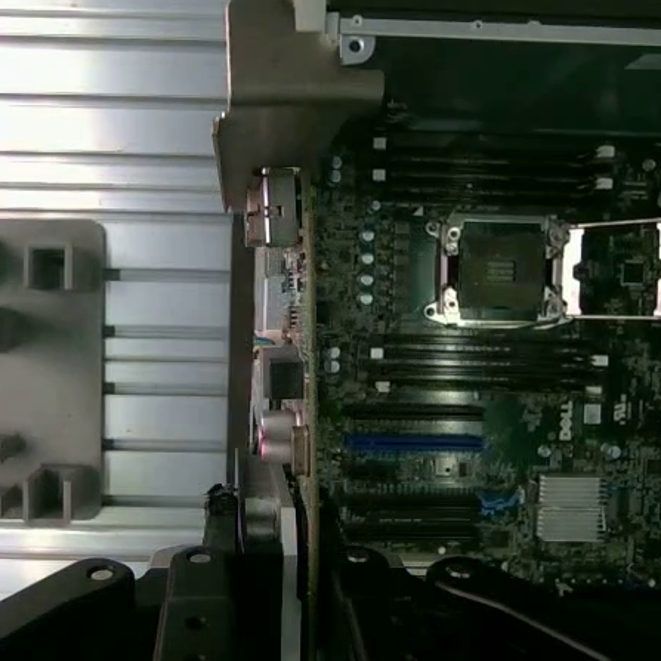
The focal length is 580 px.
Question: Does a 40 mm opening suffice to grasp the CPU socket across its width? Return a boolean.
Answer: false

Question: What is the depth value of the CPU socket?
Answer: ~387 mm

